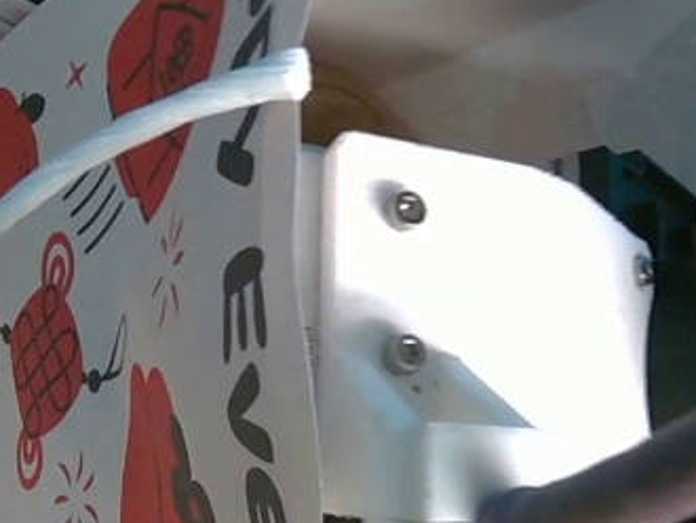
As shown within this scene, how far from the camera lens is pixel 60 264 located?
171mm

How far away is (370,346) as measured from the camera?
0.352 feet

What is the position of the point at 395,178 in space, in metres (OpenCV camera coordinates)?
(0.006, -0.011, 0.116)

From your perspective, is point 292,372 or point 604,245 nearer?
point 292,372

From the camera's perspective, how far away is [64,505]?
0.167 m

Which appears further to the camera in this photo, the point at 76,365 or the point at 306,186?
the point at 76,365

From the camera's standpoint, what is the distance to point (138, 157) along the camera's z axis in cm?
14.6

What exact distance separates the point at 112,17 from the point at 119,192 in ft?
0.134

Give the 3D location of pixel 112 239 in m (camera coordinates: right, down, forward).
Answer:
(-0.045, -0.004, 0.154)

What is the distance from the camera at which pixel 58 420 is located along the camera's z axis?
0.171 metres

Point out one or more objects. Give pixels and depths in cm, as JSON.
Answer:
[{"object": "red paper bag", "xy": [81, 365], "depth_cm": 16.4}]

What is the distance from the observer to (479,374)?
11.2 centimetres

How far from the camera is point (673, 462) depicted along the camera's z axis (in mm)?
71

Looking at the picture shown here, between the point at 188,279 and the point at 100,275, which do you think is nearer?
the point at 188,279

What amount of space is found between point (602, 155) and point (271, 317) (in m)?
0.082

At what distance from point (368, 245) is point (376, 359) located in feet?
0.051

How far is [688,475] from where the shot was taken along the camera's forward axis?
70mm

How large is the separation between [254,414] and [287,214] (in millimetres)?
26
